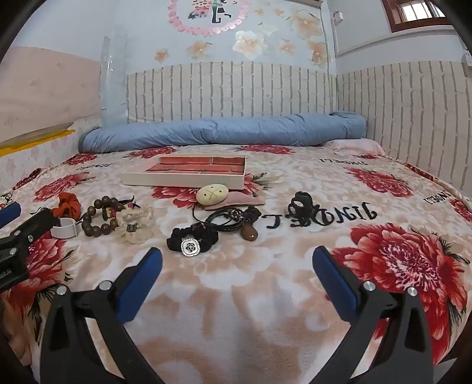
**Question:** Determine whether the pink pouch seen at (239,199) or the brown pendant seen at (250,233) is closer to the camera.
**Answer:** brown pendant

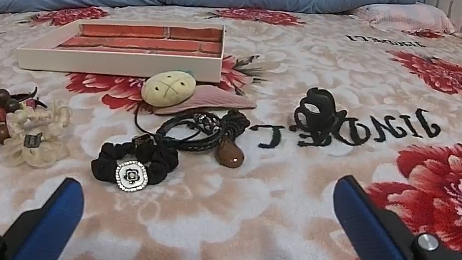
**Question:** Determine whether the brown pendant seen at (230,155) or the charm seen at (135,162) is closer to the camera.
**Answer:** charm

